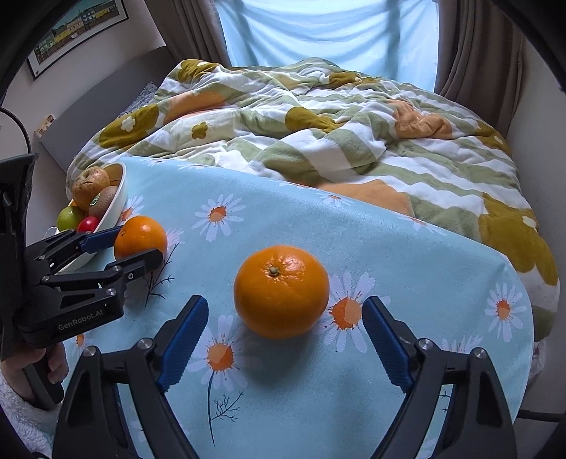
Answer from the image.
Question: Is the spot at [294, 358] less than 0.2 meters away from where the picture was taken? (yes/no)
Answer: Yes

Question: How far is the spot at [301, 135] to the spot at [381, 193]?
Answer: 0.205 meters

Question: How far does the camera sit from the spot at [309, 240]?
Answer: 0.176 meters

